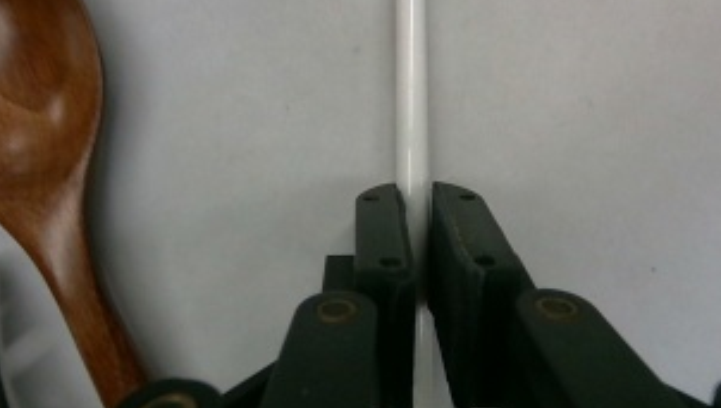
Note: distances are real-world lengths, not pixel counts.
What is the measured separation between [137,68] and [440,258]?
74 millimetres

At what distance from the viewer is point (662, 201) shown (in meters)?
0.12

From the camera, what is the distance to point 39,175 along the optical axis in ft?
0.33

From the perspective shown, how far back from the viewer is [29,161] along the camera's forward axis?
9.9cm

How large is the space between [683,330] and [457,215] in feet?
0.23

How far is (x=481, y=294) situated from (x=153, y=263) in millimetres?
71

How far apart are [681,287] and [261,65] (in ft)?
0.35

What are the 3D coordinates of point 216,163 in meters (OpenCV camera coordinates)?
(-0.030, -0.009, 0.110)

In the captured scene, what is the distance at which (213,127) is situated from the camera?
0.11 metres

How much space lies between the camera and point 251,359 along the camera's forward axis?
0.11 meters

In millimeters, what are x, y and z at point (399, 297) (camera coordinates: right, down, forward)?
(5, 13, 72)

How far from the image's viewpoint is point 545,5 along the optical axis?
113 mm

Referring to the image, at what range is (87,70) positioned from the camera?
9.8cm

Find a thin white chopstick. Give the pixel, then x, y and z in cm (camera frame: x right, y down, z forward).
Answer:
(409, 72), at (1.1, -2.8, 11.1)

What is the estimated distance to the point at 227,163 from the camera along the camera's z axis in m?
0.11
